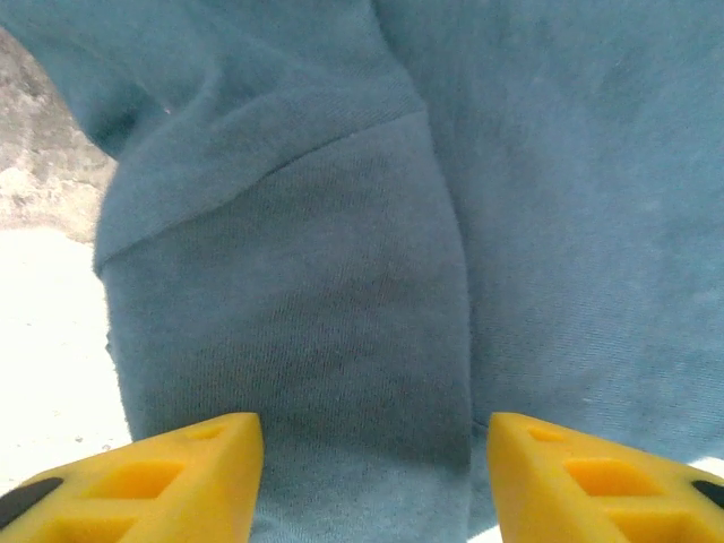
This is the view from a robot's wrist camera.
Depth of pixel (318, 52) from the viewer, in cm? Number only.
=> 9.2
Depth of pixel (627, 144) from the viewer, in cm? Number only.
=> 10.0
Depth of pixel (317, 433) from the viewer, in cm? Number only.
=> 8.9
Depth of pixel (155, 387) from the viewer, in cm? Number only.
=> 8.6
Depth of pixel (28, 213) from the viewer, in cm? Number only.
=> 11.5
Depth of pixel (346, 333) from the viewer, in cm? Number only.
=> 8.9
